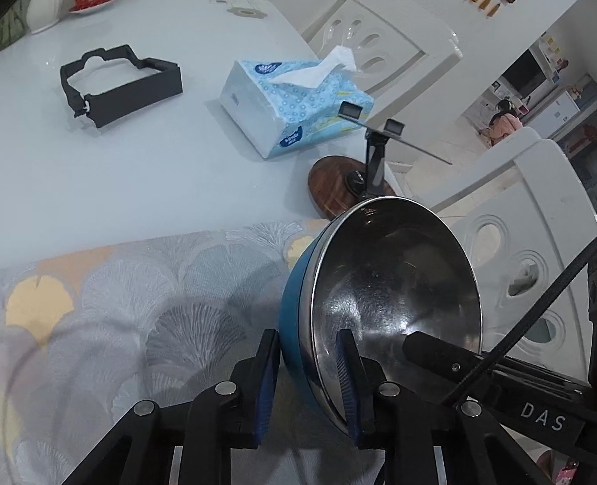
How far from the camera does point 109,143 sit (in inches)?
6.98

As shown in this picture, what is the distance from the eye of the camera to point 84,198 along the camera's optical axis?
0.15 m

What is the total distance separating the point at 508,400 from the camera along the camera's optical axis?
0.216 feet

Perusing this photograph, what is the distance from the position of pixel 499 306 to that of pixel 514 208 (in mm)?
111

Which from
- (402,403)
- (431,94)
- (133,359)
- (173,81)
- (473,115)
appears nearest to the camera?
(402,403)

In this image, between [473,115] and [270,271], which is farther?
[473,115]

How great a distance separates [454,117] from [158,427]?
4.985 ft

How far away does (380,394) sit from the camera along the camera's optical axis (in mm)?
71

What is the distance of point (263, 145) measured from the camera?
21.8 cm

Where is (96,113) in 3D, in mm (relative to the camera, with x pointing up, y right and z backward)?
(115, -171, -165)

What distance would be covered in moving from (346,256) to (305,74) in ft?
0.53

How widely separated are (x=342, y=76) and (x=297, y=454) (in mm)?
294

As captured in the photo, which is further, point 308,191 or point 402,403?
point 308,191

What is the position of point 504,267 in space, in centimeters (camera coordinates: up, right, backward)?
(-2.2, 22.8, -23.8)

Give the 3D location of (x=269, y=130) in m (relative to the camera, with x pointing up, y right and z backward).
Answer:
(0.091, -0.024, -0.207)

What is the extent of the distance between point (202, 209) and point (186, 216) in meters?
0.01

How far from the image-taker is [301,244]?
0.18 m

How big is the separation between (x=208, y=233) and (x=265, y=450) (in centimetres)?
13.3

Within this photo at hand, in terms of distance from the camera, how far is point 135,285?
13.2 centimetres

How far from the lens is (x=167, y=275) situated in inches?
5.56

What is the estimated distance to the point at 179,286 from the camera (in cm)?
14.1

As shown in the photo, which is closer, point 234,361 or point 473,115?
point 234,361

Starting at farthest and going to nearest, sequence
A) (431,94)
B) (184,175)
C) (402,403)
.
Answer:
(431,94) → (184,175) → (402,403)
